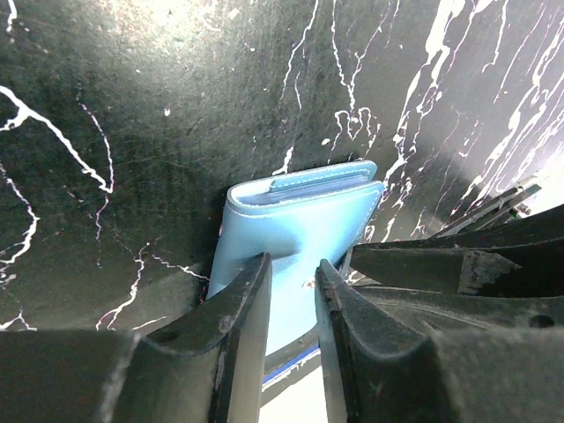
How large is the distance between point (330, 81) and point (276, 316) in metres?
0.112

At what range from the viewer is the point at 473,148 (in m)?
0.255

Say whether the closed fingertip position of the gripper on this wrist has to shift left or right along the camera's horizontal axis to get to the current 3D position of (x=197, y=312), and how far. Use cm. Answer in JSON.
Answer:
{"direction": "left", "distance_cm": 2.3}

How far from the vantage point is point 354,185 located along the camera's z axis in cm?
15.7

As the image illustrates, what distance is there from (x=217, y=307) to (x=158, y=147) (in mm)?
46

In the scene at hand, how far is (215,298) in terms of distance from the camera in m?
0.099

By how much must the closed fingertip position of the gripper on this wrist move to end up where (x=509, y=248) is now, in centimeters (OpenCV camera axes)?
(9.7, -0.3, 1.3)

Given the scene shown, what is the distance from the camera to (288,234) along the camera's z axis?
0.471ft

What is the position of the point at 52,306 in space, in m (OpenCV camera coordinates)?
(-0.070, 0.029, 0.117)

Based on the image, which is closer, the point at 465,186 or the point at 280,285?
the point at 280,285

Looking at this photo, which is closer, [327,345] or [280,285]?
[327,345]

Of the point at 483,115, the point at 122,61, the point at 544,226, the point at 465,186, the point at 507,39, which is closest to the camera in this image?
the point at 122,61

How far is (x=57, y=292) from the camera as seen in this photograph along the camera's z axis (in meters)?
0.115

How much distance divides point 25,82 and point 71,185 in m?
0.028

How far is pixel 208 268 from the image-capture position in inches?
6.07

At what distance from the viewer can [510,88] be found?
22.9 centimetres

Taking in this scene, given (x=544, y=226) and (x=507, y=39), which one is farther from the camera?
(x=507, y=39)

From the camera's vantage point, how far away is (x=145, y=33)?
8.5cm

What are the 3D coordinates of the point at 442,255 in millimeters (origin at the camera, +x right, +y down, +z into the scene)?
(75, 20, 175)

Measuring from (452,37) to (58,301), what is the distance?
0.177 m

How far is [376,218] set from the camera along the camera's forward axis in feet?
0.744

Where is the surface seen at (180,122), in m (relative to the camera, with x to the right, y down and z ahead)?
(-0.027, -0.024, 0.104)

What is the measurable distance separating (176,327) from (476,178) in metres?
0.289

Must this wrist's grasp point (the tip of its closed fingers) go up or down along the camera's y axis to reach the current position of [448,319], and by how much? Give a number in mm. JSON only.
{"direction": "down", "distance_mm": 23}

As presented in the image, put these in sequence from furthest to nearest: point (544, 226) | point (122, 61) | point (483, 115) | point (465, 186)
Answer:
1. point (465, 186)
2. point (483, 115)
3. point (544, 226)
4. point (122, 61)

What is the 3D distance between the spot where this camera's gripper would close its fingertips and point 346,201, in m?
0.033

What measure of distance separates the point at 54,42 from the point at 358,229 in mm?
135
